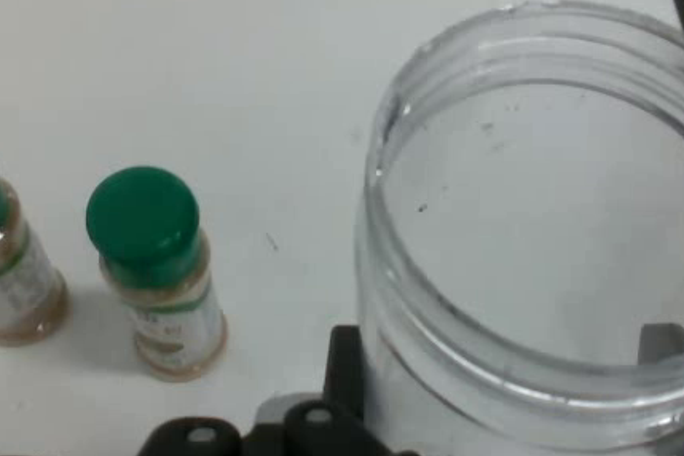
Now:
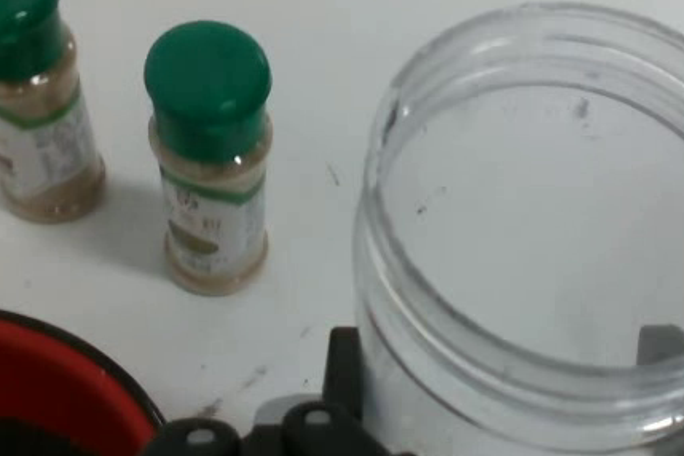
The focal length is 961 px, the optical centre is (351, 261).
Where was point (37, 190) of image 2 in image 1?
[10, 323]
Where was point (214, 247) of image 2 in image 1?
[179, 346]
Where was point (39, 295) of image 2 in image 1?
[32, 414]
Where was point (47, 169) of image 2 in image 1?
[15, 305]
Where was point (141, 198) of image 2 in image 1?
[103, 301]
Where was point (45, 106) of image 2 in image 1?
[3, 257]
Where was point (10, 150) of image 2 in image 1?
out of view
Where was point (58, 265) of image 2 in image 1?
[42, 382]
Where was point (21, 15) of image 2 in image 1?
out of view
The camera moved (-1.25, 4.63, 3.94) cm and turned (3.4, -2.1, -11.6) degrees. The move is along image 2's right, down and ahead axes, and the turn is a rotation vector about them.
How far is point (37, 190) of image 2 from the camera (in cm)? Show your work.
In image 1: (10, 323)
Lens distortion: small
Without the rotation = (10, 323) rotated by (-3.4, 2.1, 11.6) degrees = (37, 313)
Disparity in y = 313 - 190 = 123 px
Pixels from centre = 313 - 261 = 52 px
Depth = (focal length · move down - pixels from centre · move ahead) / disparity = (961 · 4.63 - 52 · 3.94) / 123 = (4449.43 - 204.88) / 123 = 4244.55 / 123 = 34.5 cm
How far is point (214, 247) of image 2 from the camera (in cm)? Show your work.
In image 1: (179, 346)
Lens distortion: small
Without the rotation = (179, 346) rotated by (-3.4, 2.1, 11.6) degrees = (195, 370)
Disparity in y = 370 - 247 = 123 px
Pixels from centre = 370 - 261 = 109 px
Depth = (focal length · move down - pixels from centre · move ahead) / disparity = (961 · 4.63 - 109 · 3.94) / 123 = (4449.43 - 429.46) / 123 = 4019.97 / 123 = 32.7 cm
